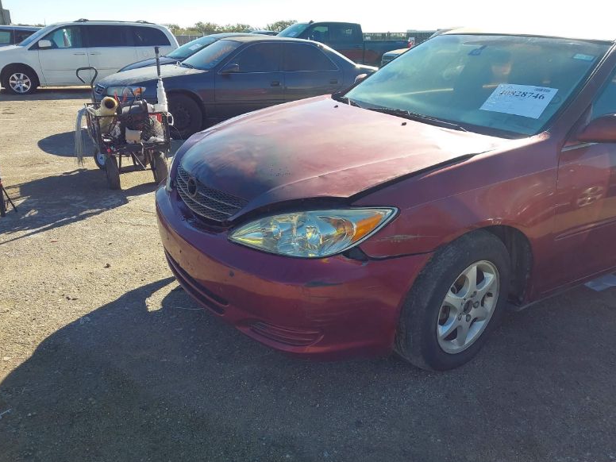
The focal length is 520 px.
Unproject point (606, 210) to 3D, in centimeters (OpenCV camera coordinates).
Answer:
(169, -11, 295)

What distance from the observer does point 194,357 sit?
2800 mm

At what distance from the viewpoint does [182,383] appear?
8.56 feet

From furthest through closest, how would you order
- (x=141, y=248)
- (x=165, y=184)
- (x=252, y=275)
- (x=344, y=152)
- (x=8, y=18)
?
(x=8, y=18) → (x=141, y=248) → (x=165, y=184) → (x=344, y=152) → (x=252, y=275)

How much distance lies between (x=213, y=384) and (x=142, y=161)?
3643 mm

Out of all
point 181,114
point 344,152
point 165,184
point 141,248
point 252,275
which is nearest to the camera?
point 252,275

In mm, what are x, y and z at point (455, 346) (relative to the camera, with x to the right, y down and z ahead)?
(767, 602, 2692)

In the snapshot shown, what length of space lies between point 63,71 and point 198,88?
659cm

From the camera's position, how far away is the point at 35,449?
7.14 feet

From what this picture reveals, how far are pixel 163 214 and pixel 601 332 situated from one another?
2.70 m

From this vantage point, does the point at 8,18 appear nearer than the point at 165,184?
No

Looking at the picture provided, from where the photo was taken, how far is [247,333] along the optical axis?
2.42m

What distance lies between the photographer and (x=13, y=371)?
264 centimetres

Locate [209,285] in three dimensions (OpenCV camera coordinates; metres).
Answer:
(-0.47, 0.26, 2.49)

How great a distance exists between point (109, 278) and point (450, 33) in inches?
122

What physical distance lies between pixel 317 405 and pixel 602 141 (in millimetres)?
2009

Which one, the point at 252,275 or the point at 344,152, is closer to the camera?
the point at 252,275

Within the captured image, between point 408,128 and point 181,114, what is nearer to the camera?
point 408,128

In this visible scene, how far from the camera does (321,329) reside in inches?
88.4

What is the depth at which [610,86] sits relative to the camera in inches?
115

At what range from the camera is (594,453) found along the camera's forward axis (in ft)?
7.38

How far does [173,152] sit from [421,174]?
5.98m

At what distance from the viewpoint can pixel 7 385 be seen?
2.54 meters
